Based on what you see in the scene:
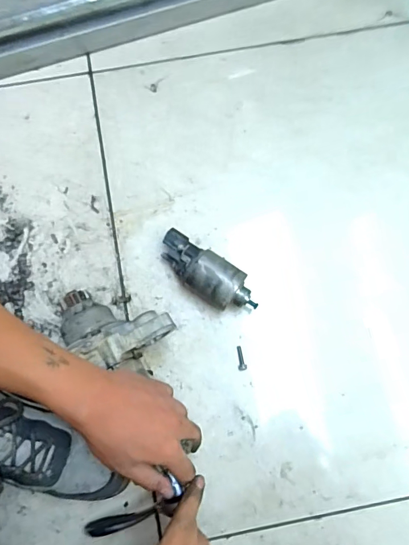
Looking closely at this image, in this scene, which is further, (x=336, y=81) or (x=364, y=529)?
(x=336, y=81)

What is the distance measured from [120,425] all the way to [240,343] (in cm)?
19.1

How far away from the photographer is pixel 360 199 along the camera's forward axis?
53.9 cm

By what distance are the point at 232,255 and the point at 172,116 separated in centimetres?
21.2

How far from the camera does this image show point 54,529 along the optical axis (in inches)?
17.96

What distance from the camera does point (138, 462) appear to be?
1.181 ft

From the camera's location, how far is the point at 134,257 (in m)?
0.521

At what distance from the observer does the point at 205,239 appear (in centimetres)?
52.7

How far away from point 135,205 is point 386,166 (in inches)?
13.20

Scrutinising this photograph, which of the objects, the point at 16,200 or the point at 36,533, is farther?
the point at 16,200

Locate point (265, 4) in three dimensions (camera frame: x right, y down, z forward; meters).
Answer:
(0.090, -0.392, 0.601)

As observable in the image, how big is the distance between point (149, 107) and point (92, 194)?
14.9cm

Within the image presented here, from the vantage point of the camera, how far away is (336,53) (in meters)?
0.586

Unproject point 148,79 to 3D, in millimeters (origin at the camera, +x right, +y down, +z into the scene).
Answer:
(-78, -268, 570)

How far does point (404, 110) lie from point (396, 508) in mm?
497

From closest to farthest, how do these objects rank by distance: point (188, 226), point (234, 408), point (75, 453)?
point (75, 453)
point (234, 408)
point (188, 226)

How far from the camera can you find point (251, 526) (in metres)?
0.456

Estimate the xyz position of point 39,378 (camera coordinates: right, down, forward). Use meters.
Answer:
(-0.132, 0.084, 0.328)

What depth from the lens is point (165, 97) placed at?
0.569m

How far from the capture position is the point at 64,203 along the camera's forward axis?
535mm

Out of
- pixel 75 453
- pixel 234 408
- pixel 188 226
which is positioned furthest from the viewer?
pixel 188 226

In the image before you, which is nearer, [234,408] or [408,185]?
[234,408]

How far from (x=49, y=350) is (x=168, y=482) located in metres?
0.168
